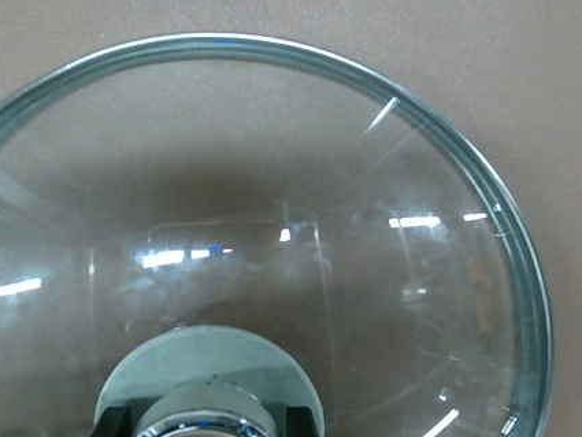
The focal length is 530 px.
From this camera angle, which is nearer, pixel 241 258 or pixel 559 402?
pixel 241 258

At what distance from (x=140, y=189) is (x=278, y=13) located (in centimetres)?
7.3

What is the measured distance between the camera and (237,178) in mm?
176

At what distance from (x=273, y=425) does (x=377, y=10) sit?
5.17 inches

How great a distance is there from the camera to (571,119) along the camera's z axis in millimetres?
189

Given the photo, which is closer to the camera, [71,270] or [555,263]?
[71,270]

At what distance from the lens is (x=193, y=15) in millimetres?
170

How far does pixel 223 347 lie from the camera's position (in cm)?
15.2

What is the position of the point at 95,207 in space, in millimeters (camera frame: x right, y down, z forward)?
(-66, -4, 172)

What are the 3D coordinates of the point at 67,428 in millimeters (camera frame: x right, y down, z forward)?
(-82, 77, 185)

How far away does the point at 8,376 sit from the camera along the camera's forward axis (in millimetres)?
179

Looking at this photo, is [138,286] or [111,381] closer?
[111,381]

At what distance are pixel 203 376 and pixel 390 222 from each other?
79mm

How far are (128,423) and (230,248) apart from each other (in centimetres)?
6.4

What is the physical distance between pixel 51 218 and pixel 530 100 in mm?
166

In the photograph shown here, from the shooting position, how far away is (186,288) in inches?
7.09

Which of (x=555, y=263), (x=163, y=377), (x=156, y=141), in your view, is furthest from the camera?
(x=555, y=263)

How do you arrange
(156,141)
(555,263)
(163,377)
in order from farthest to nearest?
(555,263) → (156,141) → (163,377)

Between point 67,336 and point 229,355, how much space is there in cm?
6.7

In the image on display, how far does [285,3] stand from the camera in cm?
17.3

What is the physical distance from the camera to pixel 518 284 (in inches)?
7.34

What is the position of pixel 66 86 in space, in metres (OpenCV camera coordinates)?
(-0.072, -0.042, 0.166)

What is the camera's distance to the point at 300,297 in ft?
0.60
